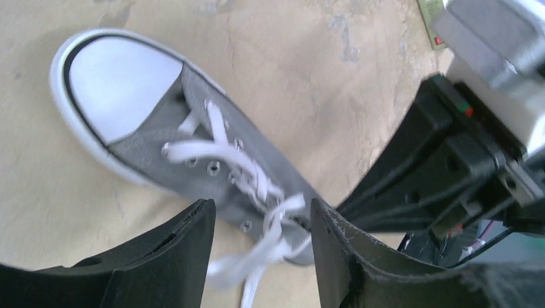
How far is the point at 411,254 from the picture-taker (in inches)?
15.83

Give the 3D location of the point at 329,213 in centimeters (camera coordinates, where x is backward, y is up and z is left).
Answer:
(-11.8, -2.3, -2.3)

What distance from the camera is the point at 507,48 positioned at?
0.099 meters

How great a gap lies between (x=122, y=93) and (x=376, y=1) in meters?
0.340

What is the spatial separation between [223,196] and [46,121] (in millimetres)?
118

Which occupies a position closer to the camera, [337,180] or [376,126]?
[337,180]

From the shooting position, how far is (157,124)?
179mm

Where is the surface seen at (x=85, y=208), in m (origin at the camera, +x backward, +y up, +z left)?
(-0.195, -0.035, 0.122)

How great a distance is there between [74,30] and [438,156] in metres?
0.232

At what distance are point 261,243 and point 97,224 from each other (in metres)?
0.112

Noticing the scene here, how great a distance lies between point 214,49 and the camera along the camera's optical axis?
249 millimetres

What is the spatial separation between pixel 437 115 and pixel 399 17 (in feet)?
1.045

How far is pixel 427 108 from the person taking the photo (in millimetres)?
152

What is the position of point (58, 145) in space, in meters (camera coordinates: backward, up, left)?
(-0.187, 0.005, 0.134)

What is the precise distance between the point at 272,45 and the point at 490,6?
20.2 cm

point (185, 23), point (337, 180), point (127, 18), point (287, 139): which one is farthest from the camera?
point (337, 180)

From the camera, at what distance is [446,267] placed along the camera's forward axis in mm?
443

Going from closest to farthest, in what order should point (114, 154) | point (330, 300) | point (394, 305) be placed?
point (394, 305) → point (330, 300) → point (114, 154)

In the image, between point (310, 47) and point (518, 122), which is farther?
point (310, 47)

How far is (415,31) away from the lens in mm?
427

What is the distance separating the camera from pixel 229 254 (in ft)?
0.828

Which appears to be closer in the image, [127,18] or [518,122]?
[518,122]

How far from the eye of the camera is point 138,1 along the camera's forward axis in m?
0.216
